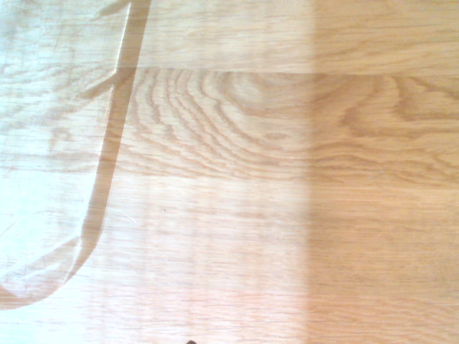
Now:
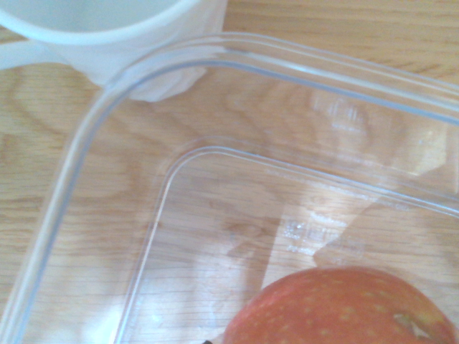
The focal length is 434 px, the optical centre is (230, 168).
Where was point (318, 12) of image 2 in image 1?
out of view
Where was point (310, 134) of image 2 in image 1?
out of view
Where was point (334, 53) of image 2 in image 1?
out of view
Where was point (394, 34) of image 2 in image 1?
out of view
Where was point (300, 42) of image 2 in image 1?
out of view
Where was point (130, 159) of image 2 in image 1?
out of view
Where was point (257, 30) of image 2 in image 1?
out of view
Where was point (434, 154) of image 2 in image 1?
out of view
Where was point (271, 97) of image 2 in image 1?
out of view
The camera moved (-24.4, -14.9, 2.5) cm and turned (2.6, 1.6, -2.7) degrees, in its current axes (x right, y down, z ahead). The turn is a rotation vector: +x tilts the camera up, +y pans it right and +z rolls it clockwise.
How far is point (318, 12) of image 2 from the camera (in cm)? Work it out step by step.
In image 1: out of view, so can't triangulate
Depth ≈ 20.8 cm
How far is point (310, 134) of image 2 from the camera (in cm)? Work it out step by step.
In image 1: out of view, so can't triangulate
Depth ≈ 20.4 cm
